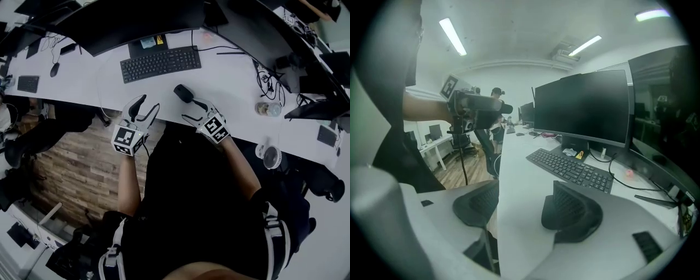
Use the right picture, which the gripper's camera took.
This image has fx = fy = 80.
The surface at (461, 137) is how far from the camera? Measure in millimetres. Around 2069 millimetres.
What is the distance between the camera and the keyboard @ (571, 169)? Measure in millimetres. Maybe 318 millimetres.
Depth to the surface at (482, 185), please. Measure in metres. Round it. Estimated at 0.07 metres.
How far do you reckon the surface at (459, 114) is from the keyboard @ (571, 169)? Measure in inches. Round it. About 17 inches, straight-line.
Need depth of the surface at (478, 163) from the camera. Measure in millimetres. Estimated at 1881 millimetres.
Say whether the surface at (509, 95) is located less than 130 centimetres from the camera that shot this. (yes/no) no
